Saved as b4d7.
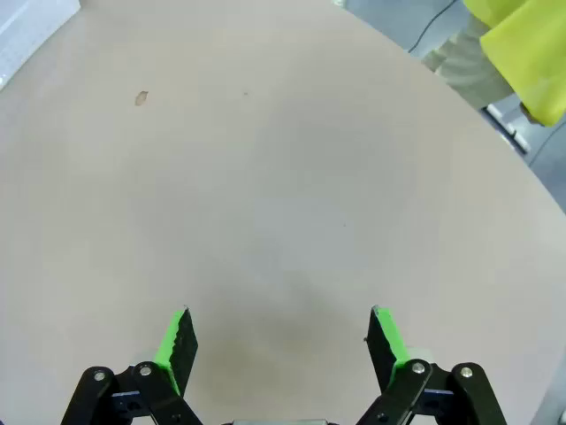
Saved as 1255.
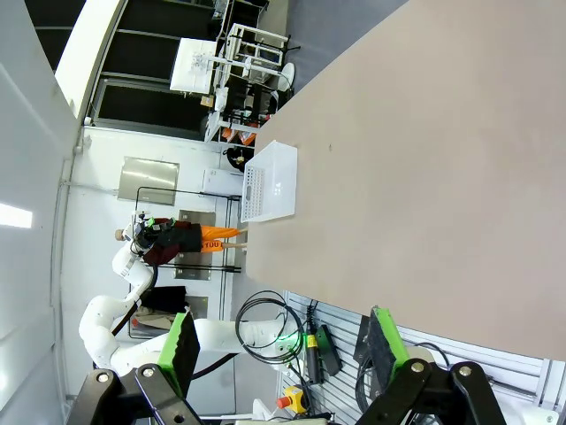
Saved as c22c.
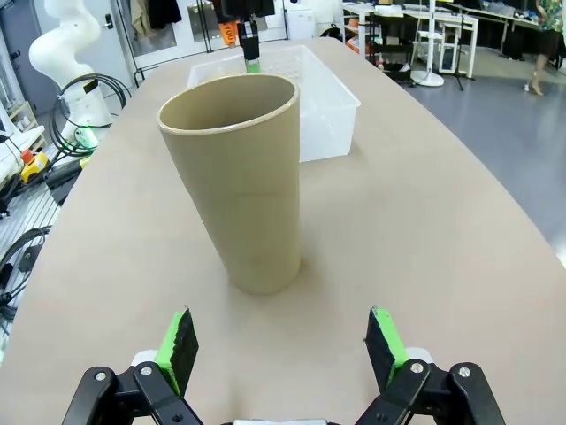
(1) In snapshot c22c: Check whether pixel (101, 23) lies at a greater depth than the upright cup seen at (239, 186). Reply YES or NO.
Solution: YES
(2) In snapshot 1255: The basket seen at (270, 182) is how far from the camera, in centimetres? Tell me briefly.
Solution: That's 102.7 centimetres.
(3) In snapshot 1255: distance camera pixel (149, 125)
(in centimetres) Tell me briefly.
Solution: Maybe 415.3 centimetres.
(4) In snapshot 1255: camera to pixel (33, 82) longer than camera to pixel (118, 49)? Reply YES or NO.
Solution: NO
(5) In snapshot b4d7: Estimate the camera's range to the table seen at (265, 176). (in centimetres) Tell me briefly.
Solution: Estimated at 26.4 centimetres.
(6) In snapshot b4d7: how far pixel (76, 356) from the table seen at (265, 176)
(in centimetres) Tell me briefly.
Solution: roughly 22.3 centimetres
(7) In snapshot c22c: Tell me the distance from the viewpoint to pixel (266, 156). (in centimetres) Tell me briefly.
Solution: Close to 17.0 centimetres.
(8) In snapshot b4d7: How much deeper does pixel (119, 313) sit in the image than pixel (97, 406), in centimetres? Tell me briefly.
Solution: 15.2 centimetres, approximately.
